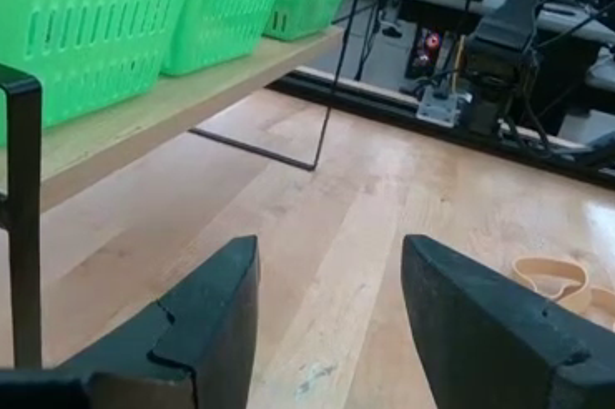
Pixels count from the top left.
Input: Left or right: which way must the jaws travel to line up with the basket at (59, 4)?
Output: To grasp the basket at (59, 4), the jaws have to slide left.
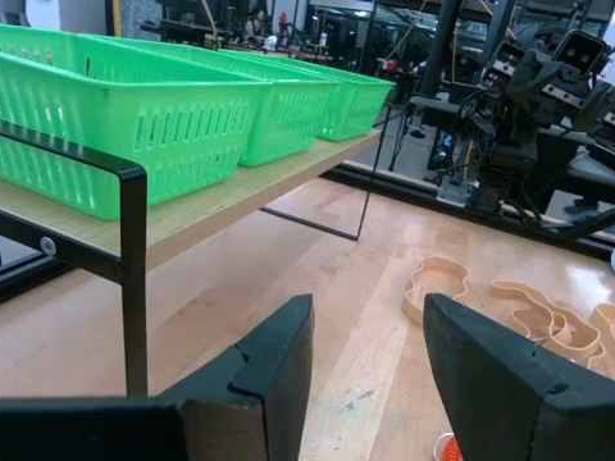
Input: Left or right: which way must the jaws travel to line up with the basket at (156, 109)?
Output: To grasp the basket at (156, 109), the jaws have to slide left.
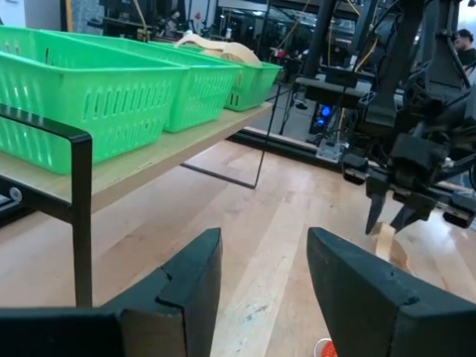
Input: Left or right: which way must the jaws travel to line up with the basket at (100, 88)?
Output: To grasp the basket at (100, 88), the jaws have to slide left.
